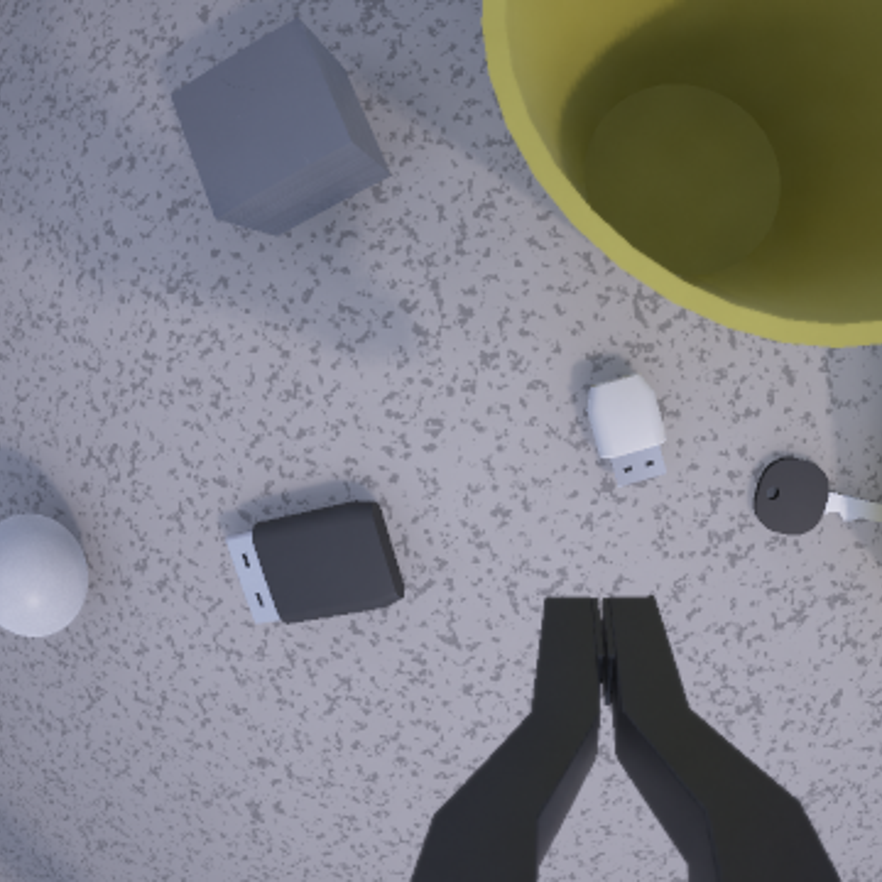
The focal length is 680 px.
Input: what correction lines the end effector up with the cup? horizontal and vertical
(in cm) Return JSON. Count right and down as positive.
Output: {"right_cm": 5.6, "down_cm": -8.4}
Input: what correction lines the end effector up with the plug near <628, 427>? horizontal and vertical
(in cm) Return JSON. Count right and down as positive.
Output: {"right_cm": 1.2, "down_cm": -0.9}
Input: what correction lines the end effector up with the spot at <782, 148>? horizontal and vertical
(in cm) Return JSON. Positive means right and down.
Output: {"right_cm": 5.5, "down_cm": -8.5}
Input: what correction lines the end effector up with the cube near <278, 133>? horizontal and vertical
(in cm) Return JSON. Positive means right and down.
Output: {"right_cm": -7.5, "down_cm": -8.8}
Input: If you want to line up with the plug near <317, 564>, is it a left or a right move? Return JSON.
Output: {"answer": "left"}
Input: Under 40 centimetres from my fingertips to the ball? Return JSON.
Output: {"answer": true}
